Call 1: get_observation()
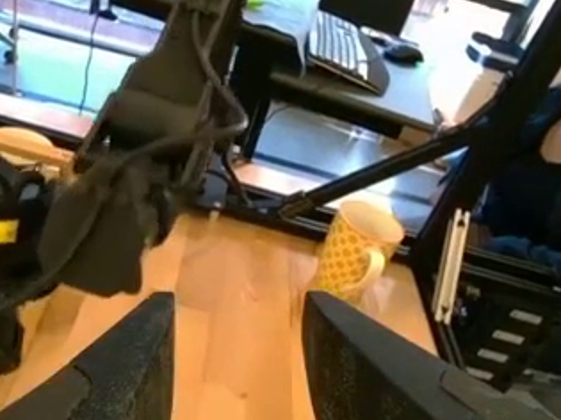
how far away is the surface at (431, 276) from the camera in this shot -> It's 0.88 m away.
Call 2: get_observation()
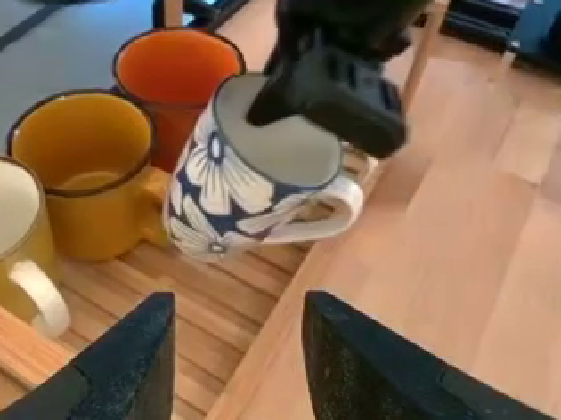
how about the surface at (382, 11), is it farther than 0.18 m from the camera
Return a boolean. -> true
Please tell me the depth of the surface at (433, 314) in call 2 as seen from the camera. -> I'd say 0.48 m.
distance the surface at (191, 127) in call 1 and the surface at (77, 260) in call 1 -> Roughly 0.13 m in a straight line.
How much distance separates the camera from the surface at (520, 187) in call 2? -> Around 0.58 m.
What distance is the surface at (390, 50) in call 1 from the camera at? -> Maybe 1.60 m.
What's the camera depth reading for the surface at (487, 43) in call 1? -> Maybe 3.44 m.
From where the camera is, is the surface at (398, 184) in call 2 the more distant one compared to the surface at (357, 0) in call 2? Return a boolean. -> true
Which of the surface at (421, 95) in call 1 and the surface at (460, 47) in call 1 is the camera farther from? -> the surface at (460, 47) in call 1
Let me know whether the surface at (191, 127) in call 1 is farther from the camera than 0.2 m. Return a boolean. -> true
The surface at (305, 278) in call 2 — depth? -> Roughly 0.46 m.
